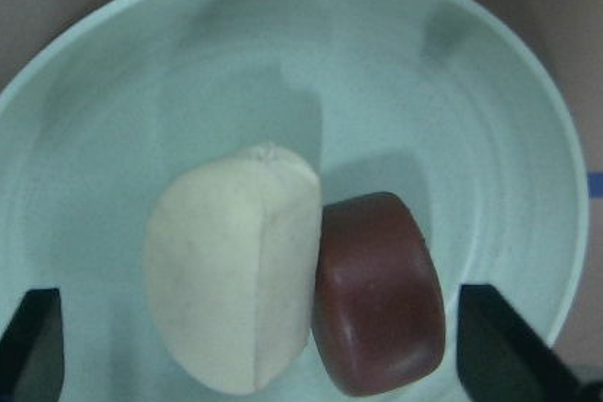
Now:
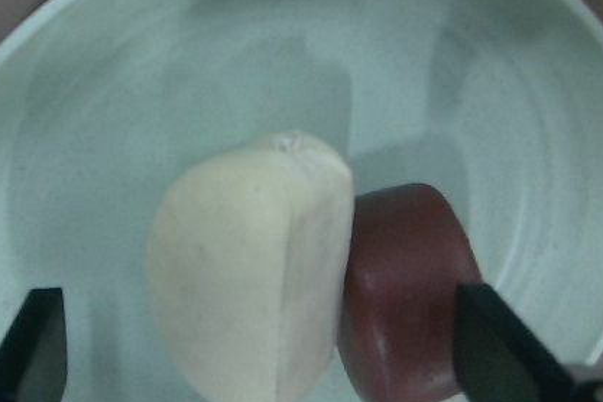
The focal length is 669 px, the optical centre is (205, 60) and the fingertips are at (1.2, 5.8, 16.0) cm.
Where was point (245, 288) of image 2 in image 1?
[227, 276]
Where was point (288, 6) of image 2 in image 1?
[265, 38]
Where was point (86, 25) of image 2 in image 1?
[92, 55]
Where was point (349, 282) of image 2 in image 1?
[319, 276]
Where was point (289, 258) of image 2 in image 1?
[264, 249]
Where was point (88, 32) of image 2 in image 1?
[95, 61]
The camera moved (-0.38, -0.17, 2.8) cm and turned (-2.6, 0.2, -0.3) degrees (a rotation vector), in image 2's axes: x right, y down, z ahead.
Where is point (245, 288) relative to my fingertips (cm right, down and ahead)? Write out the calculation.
In image 1: (227, 276)
Lens distortion: small
With the camera's turn undone = (227, 276) rotated by (2.6, -0.2, 0.3) degrees = (223, 243)
Parallax in y = 243 - 288 = -45 px
Pixels from centre = 243 - 60 = 183 px
Depth = (focal length * move down - pixels from centre * move ahead) / parallax = (669 * (-0.17) - 183 * 2.8) / (-45) = (-113.73 - 512.4) / (-45) = -626.13 / (-45) = 13.9 cm
Right of the camera = (x - centre x) * depth / focal length = (245 - 205) * 13.9 / 669 = 0.8 cm
Down from the camera = (y - centre y) * depth / focal length = (288 - 60) * 13.9 / 669 = 4.7 cm
From the fingertips = (right, down, depth) - fingertips = (0.8, 4.7, 13.9) - (1.2, 5.8, 16.0) = (-0.4, -1.1, -2.1) cm
Between the fingers? maybe
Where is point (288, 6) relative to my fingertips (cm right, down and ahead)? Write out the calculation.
In image 1: (265, 38)
Lens distortion: small
With the camera's turn undone = (265, 38) rotated by (2.6, -0.2, 0.3) degrees = (263, 8)
Parallax in x = 263 - 288 = -25 px
Pixels from centre = 263 - 205 = 58 px
Depth = (focal length * move right - pixels from centre * move ahead) / parallax = (669 * (-0.38) - 58 * 2.8) / (-25) = (-254.22 - 162.4) / (-25) = -416.62 / (-25) = 16.7 cm
Right of the camera = (x - centre x) * depth / focal length = (288 - 205) * 16.7 / 669 = 2.1 cm
Down from the camera = (y - centre y) * depth / focal length = (6 - 60) * 16.7 / 669 = -1.3 cm
From the fingertips = (right, down, depth) - fingertips = (2.1, -1.3, 16.7) - (1.2, 5.8, 16.0) = (0.9, -7.1, 0.7) cm
Between the fingers? no
